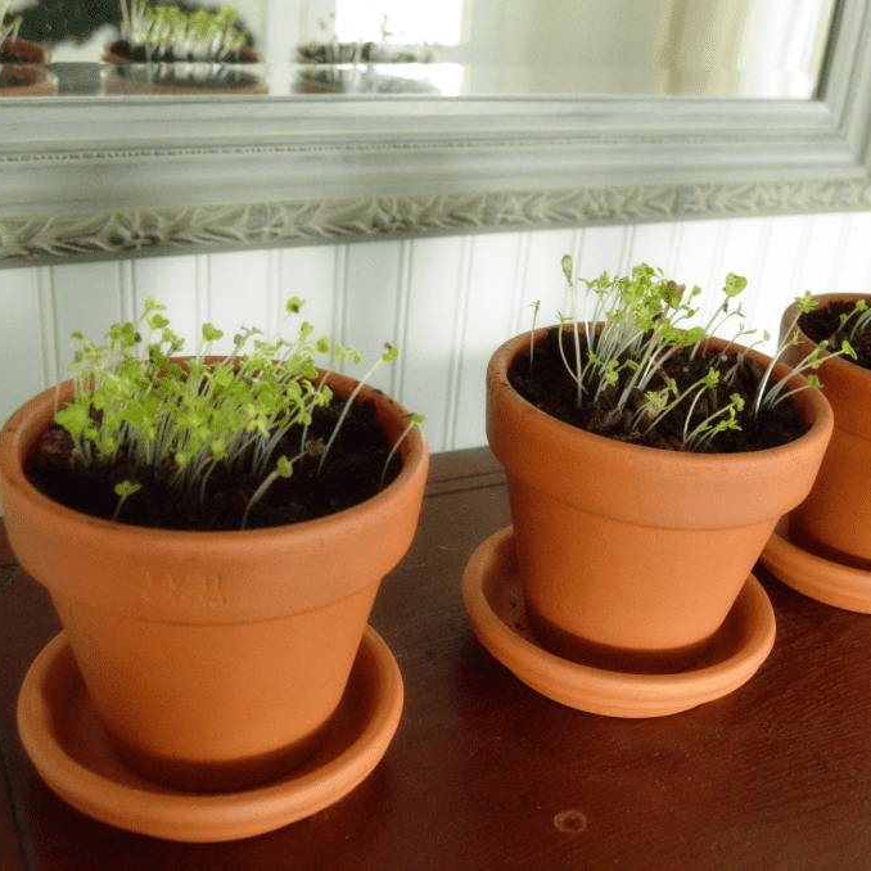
[request] Any idea how wide the terracotta flower pot at pixel (x=211, y=612) is in cm?
[reply] Approximately 11.8 centimeters.
[request] How long is the terracotta saucer at pixel (x=199, y=813) in reality in cm?
[reply] Approximately 10.4 centimeters.
